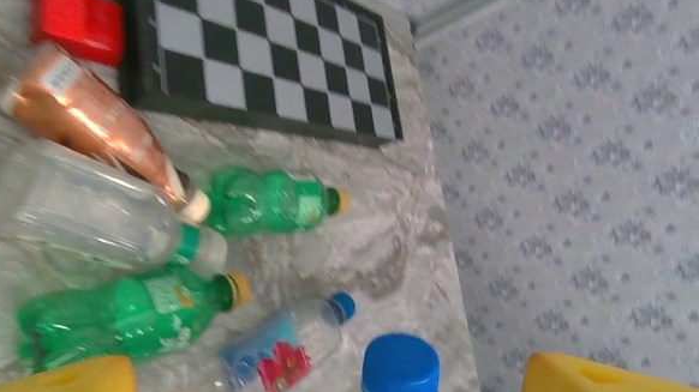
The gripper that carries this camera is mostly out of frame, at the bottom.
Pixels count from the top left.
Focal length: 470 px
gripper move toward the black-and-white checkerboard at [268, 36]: left by 5.9 cm, up by 2.1 cm and forward by 42.9 cm
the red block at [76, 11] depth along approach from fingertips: 30.1 cm
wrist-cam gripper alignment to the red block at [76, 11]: left by 18.5 cm and up by 5.2 cm
